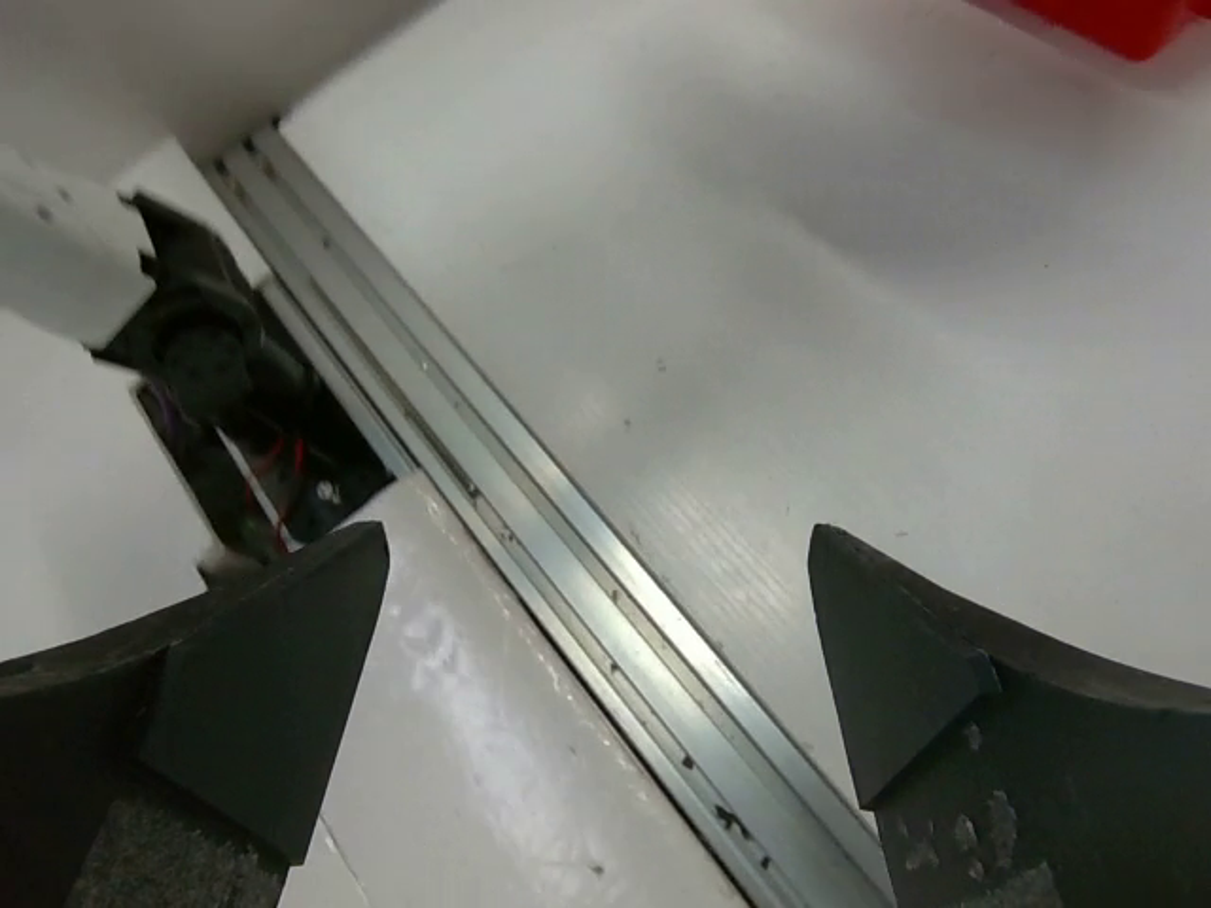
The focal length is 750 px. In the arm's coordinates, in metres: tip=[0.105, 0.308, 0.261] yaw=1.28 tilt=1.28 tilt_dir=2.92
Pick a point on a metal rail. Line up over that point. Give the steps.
Metal rail: pixel (771, 818)
Going straight down, the gripper lands at: (730, 675)
Gap right in the picture ≈ 0.015 m
Gap up in the picture ≈ -0.064 m
Picture right, in the arm's axes = (cos(yaw), sin(yaw)) = (cos(1.28), sin(1.28)) = (0.287, 0.958)
Picture up, in the arm's axes = (-sin(yaw), cos(yaw)) = (-0.958, 0.287)
Move = gap right × picture right + gap up × picture up = 0.015 × (0.287, 0.958) + (-0.064) × (-0.958, 0.287) = (0.066, -0.004) m
New position = tip + move = (0.105, 0.308) + (0.066, -0.004) = (0.171, 0.304) m
Distance to move = √(0.066² + (-0.004)²) = 0.066 m
Lined up to begin with (within 0.02 m)? 0.066 ≥ 0.02, so no
